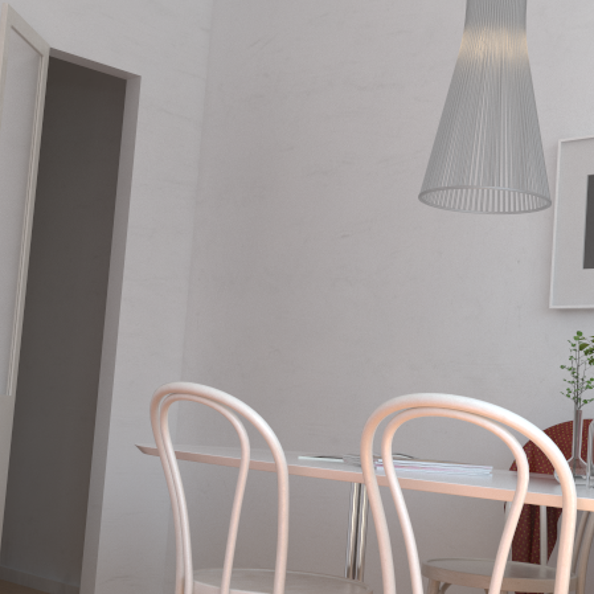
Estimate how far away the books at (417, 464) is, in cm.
255.8
